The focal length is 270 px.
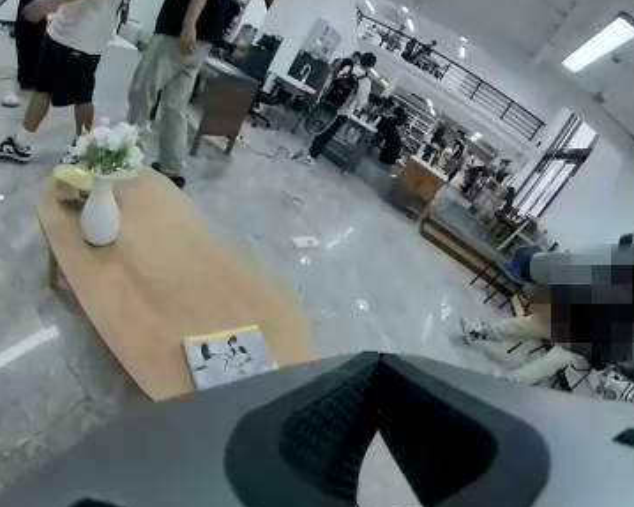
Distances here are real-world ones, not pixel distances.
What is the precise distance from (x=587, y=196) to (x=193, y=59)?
4373 millimetres

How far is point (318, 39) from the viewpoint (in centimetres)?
360.6

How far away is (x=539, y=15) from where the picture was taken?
1.36 m

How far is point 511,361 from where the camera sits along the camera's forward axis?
171.4 centimetres

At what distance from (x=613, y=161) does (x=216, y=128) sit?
4.48m

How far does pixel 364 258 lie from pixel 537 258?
6.247 feet

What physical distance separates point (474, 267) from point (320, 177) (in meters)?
2.13

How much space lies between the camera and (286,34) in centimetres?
351.8

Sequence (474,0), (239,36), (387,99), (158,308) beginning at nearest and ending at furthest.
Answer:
(158,308)
(474,0)
(387,99)
(239,36)

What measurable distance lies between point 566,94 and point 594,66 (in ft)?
2.19

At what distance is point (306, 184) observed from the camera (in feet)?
8.64

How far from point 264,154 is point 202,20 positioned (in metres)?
1.69

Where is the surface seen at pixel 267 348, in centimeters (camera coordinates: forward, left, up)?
(63.2, 12.1, -22.5)

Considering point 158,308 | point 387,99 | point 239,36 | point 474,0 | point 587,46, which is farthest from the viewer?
point 239,36

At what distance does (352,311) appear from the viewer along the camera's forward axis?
60.59 inches

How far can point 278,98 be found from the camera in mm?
3796

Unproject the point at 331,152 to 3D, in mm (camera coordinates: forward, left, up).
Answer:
(3556, -164, 1397)

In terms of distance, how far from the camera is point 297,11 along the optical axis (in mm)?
3316

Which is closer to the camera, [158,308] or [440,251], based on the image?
[158,308]

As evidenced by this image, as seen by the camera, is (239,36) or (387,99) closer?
(387,99)

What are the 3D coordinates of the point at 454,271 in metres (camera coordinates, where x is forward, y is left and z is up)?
(2.632, -1.476, -0.215)

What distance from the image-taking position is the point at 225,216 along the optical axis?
1688mm

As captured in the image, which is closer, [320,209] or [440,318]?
[440,318]
